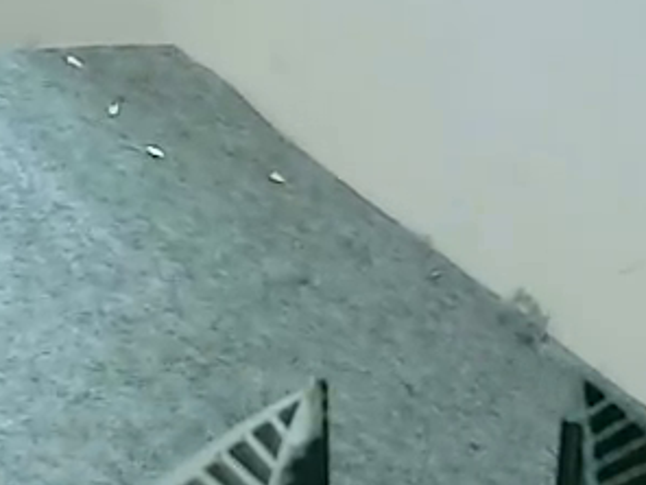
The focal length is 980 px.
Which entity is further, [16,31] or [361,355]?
[16,31]

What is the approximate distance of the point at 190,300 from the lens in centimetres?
44.4

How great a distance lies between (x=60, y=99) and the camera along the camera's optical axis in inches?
21.54

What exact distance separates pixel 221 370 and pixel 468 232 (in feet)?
0.836

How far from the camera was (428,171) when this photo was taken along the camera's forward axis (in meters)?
0.627

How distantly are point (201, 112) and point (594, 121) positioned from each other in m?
0.233

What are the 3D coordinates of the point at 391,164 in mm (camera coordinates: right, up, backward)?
(45, 51, -642)

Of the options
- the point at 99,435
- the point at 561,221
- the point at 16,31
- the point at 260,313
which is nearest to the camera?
the point at 99,435

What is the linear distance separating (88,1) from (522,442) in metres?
0.500

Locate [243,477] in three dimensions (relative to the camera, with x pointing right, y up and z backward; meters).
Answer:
(-0.008, -0.025, -0.104)

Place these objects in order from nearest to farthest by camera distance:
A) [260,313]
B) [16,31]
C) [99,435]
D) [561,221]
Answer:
[99,435] → [260,313] → [561,221] → [16,31]

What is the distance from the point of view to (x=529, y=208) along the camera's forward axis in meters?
0.590

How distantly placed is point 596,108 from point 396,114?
5.40 inches

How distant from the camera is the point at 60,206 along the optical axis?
463 millimetres

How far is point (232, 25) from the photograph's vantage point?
0.693m

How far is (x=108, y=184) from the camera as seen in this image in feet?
1.627

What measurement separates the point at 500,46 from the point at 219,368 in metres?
0.278

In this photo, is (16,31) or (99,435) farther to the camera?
(16,31)

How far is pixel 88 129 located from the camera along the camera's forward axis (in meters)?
0.532

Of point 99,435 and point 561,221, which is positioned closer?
point 99,435

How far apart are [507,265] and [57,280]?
29.0cm

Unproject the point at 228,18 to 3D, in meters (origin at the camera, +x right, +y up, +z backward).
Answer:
(-0.064, 0.154, -0.692)

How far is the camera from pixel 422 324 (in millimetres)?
504
